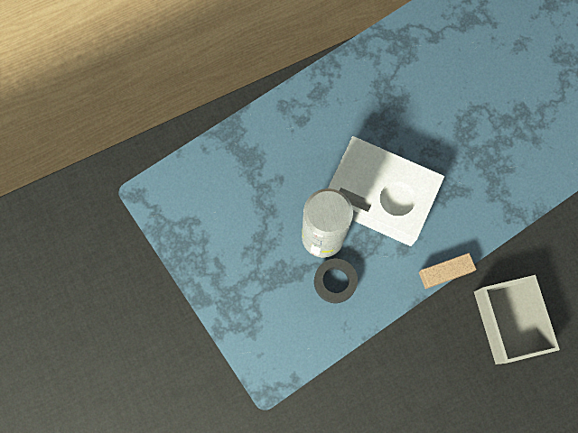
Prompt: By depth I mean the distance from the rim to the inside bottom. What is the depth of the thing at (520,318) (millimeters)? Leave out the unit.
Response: 38

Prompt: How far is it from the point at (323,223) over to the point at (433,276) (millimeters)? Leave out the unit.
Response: 181

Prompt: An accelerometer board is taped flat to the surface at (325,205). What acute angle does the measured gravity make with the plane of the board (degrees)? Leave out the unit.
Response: 90

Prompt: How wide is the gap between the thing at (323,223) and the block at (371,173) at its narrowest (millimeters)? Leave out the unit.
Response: 9

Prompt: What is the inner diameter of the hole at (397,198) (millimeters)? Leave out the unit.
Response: 43

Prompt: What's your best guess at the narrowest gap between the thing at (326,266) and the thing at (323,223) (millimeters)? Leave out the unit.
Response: 6

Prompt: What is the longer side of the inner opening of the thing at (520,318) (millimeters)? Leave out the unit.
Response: 82

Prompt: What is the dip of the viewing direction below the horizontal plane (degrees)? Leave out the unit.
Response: 76

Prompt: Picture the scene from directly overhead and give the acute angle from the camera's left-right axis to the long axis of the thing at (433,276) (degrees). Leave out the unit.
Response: 20

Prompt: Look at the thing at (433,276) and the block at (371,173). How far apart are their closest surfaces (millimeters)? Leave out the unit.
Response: 34

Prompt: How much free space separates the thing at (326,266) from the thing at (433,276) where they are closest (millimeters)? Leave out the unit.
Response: 78

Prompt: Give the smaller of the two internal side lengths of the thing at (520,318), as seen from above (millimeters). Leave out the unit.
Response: 57

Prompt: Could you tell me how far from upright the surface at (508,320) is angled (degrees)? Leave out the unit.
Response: 90

